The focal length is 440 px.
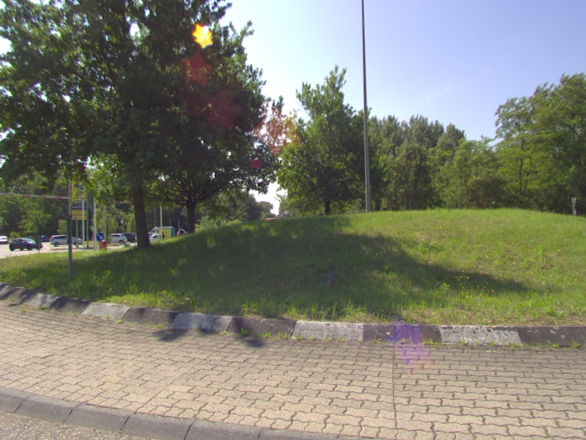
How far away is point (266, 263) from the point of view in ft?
30.7

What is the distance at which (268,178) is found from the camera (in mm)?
25214

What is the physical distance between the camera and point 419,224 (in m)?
11.1

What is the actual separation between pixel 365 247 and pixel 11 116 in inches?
335

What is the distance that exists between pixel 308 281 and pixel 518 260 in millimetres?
4058

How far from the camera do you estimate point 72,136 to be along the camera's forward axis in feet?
37.6

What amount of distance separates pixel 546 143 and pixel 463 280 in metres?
44.6

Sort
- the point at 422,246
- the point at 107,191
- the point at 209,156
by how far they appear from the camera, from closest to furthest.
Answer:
the point at 422,246 < the point at 209,156 < the point at 107,191

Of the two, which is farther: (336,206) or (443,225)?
(336,206)

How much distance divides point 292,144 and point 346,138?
3.66 meters

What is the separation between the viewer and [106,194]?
1871 cm

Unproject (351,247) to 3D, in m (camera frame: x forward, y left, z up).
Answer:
(9.72, -1.30, -0.58)

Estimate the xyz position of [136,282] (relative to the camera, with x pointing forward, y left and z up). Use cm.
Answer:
(807, 287, -112)

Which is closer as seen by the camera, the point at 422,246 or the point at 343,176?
the point at 422,246

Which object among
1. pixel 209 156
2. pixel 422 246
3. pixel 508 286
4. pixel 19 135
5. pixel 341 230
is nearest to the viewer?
pixel 508 286

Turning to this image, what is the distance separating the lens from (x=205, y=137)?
10.0 m

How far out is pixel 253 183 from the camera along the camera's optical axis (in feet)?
75.7

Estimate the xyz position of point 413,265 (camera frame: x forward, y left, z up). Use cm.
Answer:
(832, -227, -83)

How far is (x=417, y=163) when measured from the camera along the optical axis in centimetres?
4090

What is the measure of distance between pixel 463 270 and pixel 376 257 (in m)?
1.66

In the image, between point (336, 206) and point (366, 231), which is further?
point (336, 206)

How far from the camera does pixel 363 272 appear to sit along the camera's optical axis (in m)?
8.20

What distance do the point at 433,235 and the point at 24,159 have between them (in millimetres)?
9531
